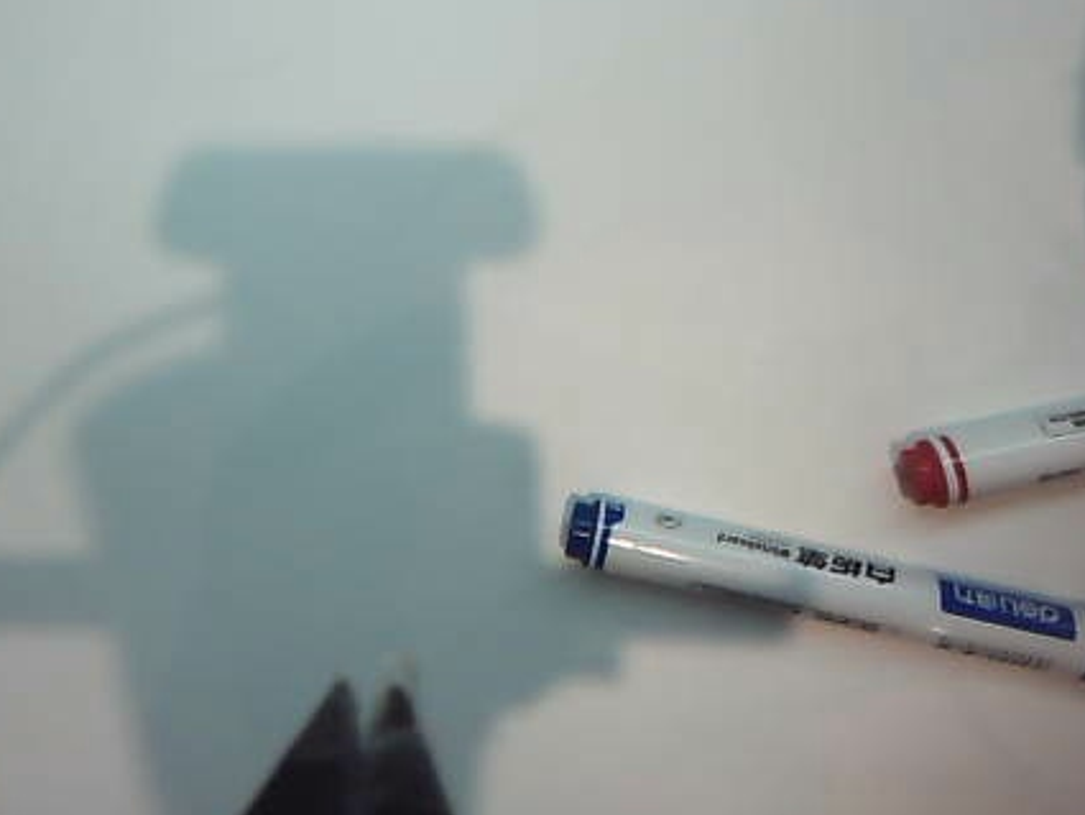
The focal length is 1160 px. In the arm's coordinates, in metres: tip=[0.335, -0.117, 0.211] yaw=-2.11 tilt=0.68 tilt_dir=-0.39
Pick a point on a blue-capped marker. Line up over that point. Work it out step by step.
Blue-capped marker: at (629, 537)
Spot straight below the gripper: (522, 559)
Error right in the image ≈ 0.025 m
Error up in the image ≈ 0.007 m
Image right, in the arm's axes = (cos(yaw), sin(yaw)) = (cos(-2.11), sin(-2.11)) = (-0.513, -0.858)
Image up, in the arm's axes = (-sin(yaw), cos(yaw)) = (0.858, -0.513)
Move = error right · image right + error up · image up = 0.025 · (-0.513, -0.858) + 0.007 · (0.858, -0.513) = (-0.007, -0.025) m
Target = tip + move = (0.335, -0.117) + (-0.007, -0.025) = (0.328, -0.142) m
Length of the move = √((-0.007)² + (-0.025)²) = 0.026 m
Lined up to begin with (within 0.02 m)? 0.026 ≥ 0.02, so no
